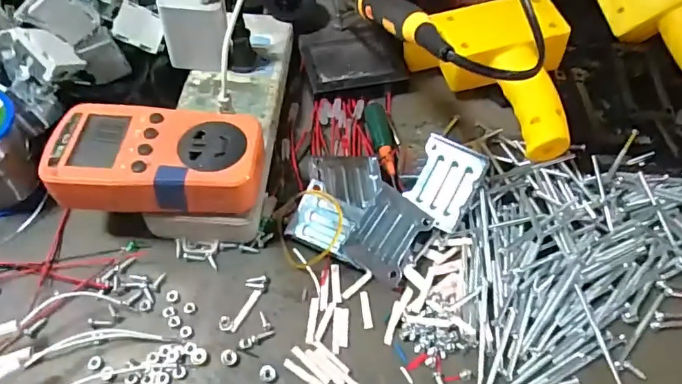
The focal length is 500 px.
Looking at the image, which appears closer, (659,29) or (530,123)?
(530,123)

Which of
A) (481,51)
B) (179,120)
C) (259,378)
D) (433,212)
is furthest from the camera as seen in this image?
(481,51)

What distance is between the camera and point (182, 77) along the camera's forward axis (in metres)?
0.40

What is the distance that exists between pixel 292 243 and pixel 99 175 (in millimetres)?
128

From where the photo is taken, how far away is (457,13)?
431mm

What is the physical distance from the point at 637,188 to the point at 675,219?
33mm

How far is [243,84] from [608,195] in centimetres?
28.9

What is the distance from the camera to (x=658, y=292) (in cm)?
33.8

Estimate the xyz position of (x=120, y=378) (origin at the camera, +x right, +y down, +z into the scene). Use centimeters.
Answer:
(-12.6, 10.7, 28.6)

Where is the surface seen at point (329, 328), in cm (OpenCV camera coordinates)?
(-0.7, 8.5, 30.9)

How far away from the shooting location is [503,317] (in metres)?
0.31

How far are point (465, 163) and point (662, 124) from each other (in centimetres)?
17.8

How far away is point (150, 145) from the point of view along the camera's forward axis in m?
0.31

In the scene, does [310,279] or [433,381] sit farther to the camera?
[310,279]

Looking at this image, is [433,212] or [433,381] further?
[433,212]

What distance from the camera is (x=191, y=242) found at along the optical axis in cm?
33.7

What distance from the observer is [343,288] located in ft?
1.07

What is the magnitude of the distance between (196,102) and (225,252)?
4.81 inches

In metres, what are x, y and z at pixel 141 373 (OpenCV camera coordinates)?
(-0.115, 0.105, 0.288)

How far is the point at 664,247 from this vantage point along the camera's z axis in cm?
35.4

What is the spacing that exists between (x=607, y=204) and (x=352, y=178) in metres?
0.19

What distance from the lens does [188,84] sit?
15.50 inches

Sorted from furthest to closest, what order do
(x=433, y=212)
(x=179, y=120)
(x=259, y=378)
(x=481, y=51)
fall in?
(x=481, y=51)
(x=433, y=212)
(x=179, y=120)
(x=259, y=378)
